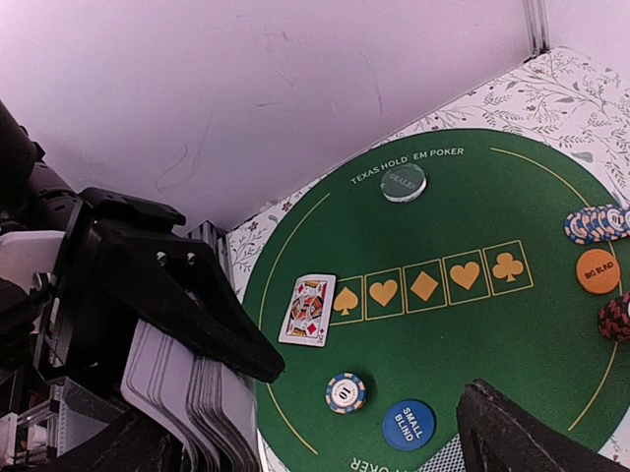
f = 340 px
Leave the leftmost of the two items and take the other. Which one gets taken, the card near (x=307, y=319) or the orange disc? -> The orange disc.
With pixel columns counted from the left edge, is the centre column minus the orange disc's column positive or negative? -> Negative.
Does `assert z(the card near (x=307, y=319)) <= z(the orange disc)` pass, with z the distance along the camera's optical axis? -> No.
